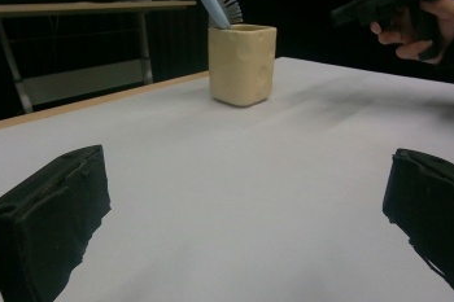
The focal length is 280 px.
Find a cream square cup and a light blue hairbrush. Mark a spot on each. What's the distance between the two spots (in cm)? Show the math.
Cream square cup: pixel (241, 64), depth ≈ 40.0 cm
Light blue hairbrush: pixel (219, 5), depth ≈ 39.9 cm
Difference across the image ≈ 8.9 cm
Depth difference = 40.0 - 39.9 = 0.1 cm
Straight-line distance = √(difference across the image² + depth difference²) = √(8.9² + 0.1²) = 8.9 cm
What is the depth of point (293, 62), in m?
0.704
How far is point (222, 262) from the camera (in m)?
0.186
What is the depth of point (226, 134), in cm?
35.6
